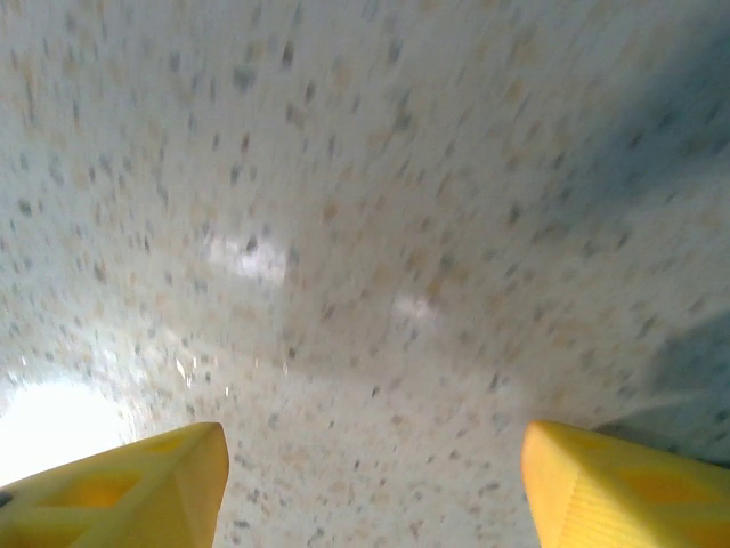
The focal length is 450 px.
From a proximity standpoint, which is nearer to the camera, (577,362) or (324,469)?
(577,362)

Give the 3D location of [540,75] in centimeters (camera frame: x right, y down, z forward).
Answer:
(2.8, -3.3, 7.2)

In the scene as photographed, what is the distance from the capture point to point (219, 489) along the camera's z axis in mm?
89

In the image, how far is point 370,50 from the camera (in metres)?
0.077

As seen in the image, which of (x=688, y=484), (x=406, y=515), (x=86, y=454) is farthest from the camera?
(x=86, y=454)

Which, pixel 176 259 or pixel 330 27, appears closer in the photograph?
pixel 330 27

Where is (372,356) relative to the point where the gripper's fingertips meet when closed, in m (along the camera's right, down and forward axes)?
(0.000, -0.017, 0.009)

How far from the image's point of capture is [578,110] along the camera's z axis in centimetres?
7.3

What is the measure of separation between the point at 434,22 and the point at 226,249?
2.45 inches

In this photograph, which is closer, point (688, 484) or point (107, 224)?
point (688, 484)

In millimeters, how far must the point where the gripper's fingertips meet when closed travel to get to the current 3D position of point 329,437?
27

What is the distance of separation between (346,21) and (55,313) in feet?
0.362

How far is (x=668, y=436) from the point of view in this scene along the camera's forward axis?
0.092m

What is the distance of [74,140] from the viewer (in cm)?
9.9

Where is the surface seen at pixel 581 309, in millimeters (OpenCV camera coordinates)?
(41, 6, 86)

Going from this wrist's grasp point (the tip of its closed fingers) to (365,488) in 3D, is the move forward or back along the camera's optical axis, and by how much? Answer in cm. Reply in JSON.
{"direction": "forward", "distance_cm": 2.7}

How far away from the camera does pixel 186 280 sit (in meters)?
0.107

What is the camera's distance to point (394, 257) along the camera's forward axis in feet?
0.300

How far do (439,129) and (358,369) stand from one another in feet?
0.185

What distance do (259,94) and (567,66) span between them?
0.178 ft

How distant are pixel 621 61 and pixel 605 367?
2.22 inches

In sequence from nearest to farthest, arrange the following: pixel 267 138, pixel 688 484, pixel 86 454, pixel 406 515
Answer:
pixel 688 484 < pixel 267 138 < pixel 406 515 < pixel 86 454

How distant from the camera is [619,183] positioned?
0.075 m

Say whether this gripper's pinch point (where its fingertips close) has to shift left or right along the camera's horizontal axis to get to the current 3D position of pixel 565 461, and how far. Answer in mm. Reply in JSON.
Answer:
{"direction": "right", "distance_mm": 32}

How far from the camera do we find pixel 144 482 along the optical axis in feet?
0.217

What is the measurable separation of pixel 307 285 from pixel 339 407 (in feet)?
0.109

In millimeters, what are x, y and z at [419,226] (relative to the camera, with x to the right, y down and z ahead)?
(10, -10, 87)
